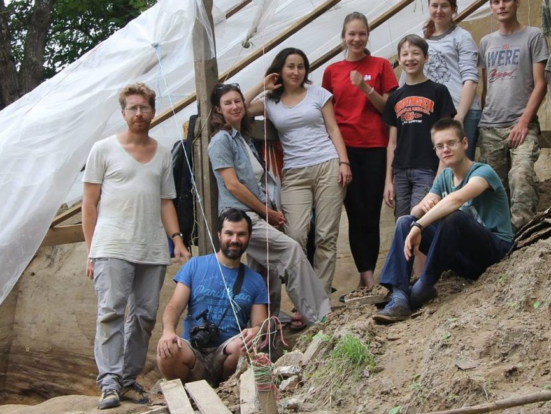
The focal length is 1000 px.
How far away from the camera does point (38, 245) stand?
6.09 meters

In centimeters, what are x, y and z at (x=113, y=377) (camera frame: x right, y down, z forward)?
(-88, 92, 548)

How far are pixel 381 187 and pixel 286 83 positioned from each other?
0.86 meters

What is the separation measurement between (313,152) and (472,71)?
3.48 ft

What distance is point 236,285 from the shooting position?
18.5 ft

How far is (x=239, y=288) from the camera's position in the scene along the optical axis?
18.5 feet

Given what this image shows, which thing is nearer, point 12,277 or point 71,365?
point 12,277

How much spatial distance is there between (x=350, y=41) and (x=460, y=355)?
2371mm

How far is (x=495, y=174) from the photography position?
5.08 m

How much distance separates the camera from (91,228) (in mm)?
5739

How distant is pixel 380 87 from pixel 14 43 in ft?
26.5

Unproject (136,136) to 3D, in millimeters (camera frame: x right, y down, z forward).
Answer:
(-797, -404, 5751)

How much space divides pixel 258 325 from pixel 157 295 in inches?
24.3

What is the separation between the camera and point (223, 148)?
581cm

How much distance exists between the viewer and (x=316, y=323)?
566 centimetres

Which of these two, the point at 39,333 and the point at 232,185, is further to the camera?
the point at 39,333

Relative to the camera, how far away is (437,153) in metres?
5.25

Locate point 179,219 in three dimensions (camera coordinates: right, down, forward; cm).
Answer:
(-59, 7, 618)

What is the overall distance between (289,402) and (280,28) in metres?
3.41

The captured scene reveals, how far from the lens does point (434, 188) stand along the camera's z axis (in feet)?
17.2

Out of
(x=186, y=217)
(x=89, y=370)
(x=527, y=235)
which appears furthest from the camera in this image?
(x=89, y=370)

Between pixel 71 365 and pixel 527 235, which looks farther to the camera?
pixel 71 365

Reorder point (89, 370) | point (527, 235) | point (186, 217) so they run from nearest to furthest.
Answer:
point (527, 235), point (186, 217), point (89, 370)
